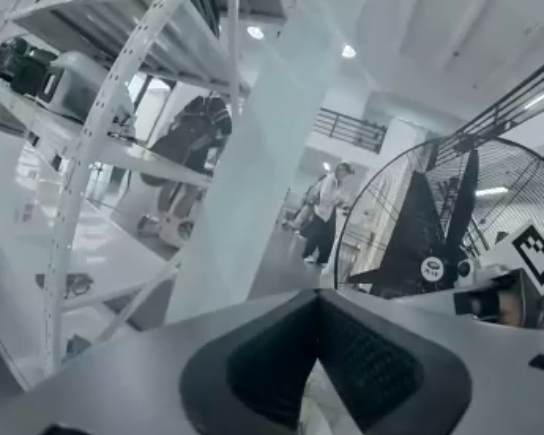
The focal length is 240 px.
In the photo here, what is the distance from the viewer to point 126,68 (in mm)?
391

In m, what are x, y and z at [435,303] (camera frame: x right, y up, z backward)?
(0.138, -0.081, -0.178)

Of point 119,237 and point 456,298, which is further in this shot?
point 119,237

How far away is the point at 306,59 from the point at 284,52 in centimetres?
9.2

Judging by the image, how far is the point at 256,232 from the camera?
32.42 inches

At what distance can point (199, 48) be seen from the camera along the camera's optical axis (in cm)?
68.7

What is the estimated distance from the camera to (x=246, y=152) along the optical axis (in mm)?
804

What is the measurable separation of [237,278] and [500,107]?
483.7 centimetres

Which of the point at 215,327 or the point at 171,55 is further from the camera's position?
the point at 171,55

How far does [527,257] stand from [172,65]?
4.369 feet

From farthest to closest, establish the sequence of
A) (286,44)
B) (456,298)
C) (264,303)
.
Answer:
(286,44)
(456,298)
(264,303)

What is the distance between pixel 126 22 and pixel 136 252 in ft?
3.055

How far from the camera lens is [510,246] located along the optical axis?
164mm

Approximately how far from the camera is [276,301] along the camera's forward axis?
103 millimetres

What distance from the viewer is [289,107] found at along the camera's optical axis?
2.503 ft

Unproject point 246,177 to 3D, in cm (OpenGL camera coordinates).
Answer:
(-8.8, 13.5, -80.8)

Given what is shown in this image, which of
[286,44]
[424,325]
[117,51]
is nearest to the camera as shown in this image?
[424,325]

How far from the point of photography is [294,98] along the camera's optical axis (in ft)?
2.483

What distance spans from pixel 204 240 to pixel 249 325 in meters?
0.805

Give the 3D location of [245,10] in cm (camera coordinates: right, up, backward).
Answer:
(-17.8, 103.0, -93.1)

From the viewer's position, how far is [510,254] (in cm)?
16.2

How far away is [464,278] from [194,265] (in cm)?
81.8

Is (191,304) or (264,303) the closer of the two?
(264,303)
